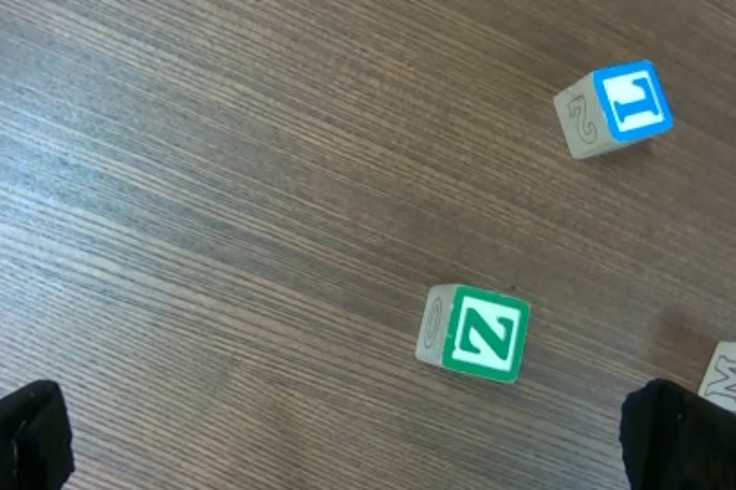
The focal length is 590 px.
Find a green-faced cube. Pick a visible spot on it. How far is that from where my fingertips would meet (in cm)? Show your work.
Where the fingertips would meet: at (352, 412), depth: about 9.5 cm
Green-faced cube: at (473, 328), depth: about 20.8 cm
Ahead = object depth - fingertip depth = 20.8 - 9.5 = 11.3 cm
Right of the fingertips: about 4.2 cm
Down from the fingertips: about 1.0 cm
Total distance = sqrt(ahead^2 + right^2 + down^2) = sqrt(11.3^2 + 4.2^2 + 1.0^2) = 12.1 cm
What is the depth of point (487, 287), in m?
0.246
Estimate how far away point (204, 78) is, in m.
0.239
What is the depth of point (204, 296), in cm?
22.4
